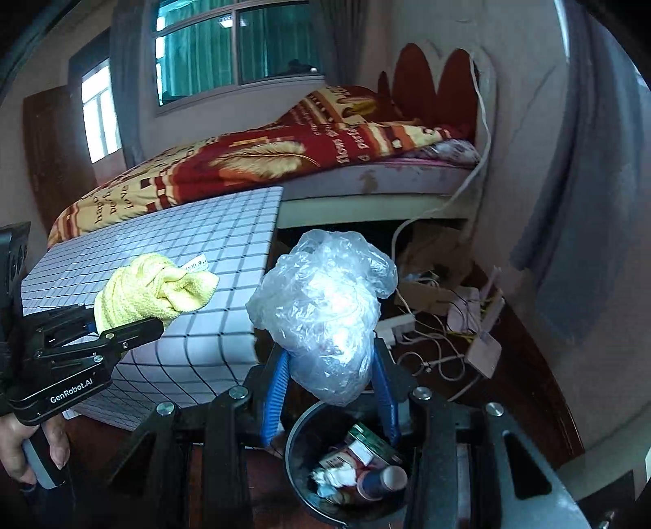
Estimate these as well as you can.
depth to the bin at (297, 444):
346 mm
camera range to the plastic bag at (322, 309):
104 mm
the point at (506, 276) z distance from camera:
739 mm
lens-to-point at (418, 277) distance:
903 mm
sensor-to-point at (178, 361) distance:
245 mm
